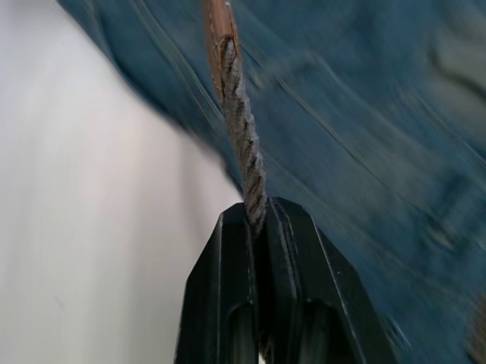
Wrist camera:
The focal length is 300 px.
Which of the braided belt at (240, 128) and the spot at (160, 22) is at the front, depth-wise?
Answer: braided belt at (240, 128)
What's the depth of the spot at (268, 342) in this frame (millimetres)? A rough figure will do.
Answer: 65
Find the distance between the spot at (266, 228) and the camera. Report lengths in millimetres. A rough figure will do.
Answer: 71
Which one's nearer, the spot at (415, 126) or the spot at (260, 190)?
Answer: spot at (260, 190)
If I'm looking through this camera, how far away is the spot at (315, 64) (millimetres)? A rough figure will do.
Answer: 252
